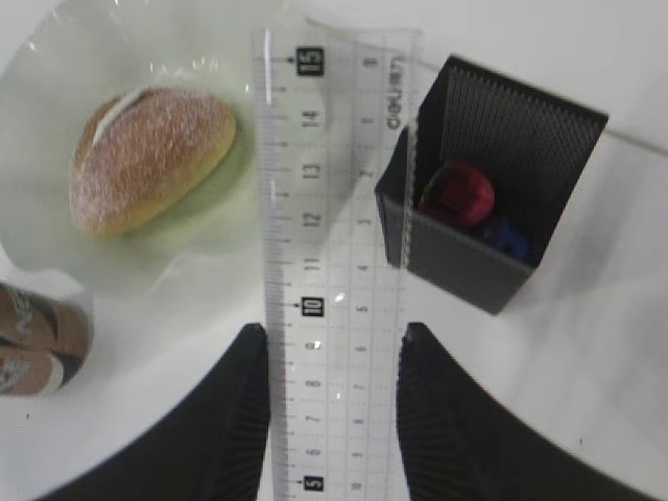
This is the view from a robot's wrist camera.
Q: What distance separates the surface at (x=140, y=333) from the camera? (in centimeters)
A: 32.6 centimeters
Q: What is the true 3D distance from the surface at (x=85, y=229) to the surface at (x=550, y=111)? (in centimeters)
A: 26.6 centimeters
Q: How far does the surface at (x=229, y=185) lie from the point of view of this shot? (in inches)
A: 13.6 inches
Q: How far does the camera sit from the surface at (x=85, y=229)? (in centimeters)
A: 31.4 centimeters
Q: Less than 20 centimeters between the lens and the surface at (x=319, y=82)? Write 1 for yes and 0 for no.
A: 1
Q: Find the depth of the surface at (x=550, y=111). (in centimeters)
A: 22.0 centimeters
